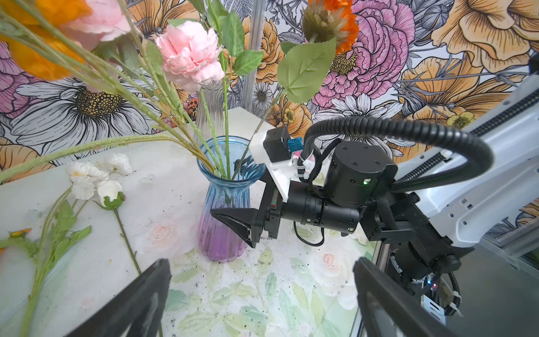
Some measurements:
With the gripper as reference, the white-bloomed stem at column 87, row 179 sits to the left.
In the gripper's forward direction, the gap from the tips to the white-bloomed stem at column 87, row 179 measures 24.8 centimeters.
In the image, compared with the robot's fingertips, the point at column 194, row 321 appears lower.
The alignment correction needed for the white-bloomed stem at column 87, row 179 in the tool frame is 32.7 centimeters to the left and 10.0 centimeters down.
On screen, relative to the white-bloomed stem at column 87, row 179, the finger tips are lower.
